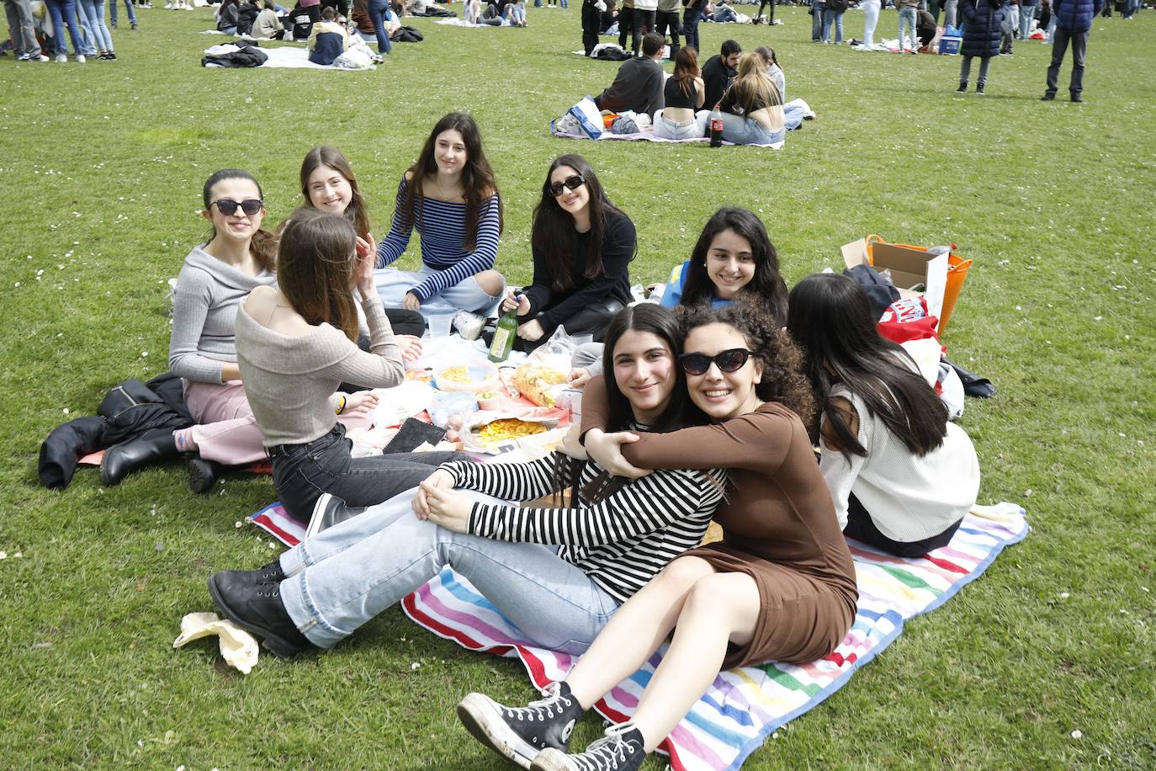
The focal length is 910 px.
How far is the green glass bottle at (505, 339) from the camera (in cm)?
603.9
